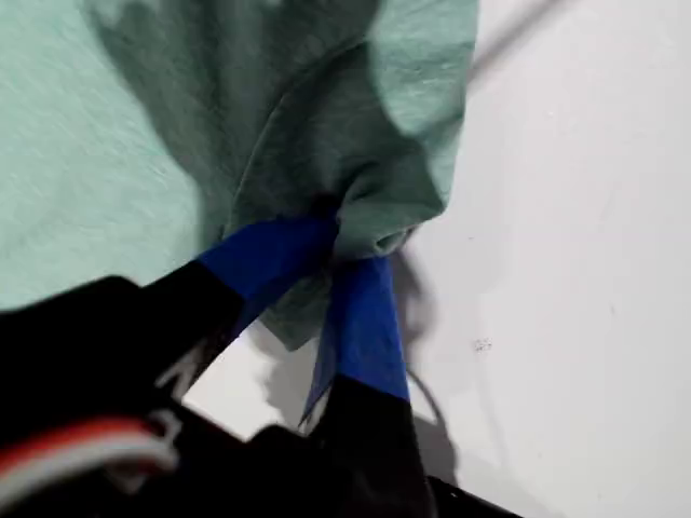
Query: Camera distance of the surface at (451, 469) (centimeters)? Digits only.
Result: 23.6
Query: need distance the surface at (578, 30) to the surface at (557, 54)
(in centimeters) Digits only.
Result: 0.6
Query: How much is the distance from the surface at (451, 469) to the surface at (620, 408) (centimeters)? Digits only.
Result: 8.2
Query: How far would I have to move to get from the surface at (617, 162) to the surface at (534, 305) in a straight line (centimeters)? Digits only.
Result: 5.2
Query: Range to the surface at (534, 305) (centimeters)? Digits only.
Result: 16.0
